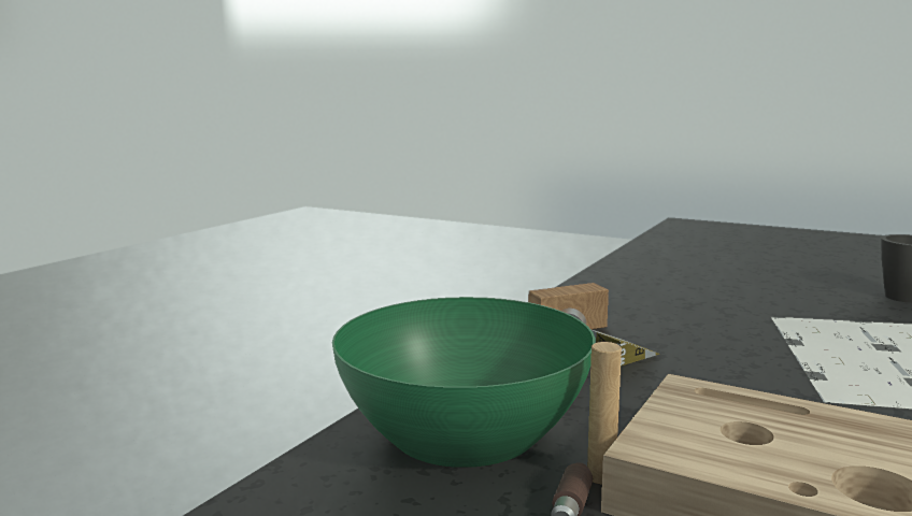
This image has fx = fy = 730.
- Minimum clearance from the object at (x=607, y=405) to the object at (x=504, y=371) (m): 0.009
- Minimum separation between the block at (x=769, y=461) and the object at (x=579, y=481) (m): 0.008
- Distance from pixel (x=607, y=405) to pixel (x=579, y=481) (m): 0.047
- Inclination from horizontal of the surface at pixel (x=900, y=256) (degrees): 81
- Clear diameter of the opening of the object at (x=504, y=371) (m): 0.176
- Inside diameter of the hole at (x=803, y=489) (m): 0.014
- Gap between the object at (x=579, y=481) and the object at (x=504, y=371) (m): 0.028
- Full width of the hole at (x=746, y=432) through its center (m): 0.030
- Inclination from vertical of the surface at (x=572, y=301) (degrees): 0
